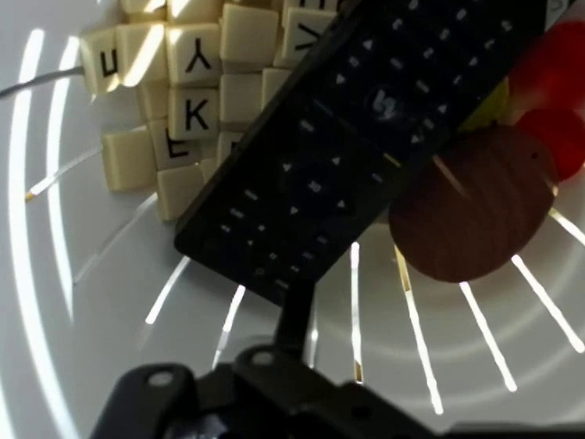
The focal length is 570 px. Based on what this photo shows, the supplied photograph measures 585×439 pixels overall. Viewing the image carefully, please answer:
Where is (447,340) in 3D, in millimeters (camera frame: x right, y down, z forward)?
(66, 51, 235)

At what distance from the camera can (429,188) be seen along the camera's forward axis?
0.215 meters

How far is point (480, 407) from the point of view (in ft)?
0.698

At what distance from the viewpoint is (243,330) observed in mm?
231

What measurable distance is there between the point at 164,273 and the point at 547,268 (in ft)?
0.497

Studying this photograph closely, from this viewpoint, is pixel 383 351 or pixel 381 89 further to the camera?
pixel 383 351

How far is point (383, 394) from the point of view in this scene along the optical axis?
8.93 inches

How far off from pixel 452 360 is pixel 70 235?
0.150 metres

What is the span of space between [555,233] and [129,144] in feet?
0.551

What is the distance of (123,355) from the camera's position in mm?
190

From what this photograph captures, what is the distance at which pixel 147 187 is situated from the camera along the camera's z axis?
21.5 cm

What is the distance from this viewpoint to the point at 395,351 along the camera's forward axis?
238 mm

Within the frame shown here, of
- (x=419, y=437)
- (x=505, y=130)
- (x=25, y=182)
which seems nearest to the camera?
(x=419, y=437)

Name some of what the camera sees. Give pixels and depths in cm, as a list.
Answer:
- black remote control (363, 115): 18.9 cm

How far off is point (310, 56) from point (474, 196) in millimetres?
82

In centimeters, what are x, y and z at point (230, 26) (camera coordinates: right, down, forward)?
(-2.0, -6.5, 19.8)

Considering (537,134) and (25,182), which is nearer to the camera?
(25,182)

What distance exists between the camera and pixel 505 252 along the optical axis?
8.60 inches
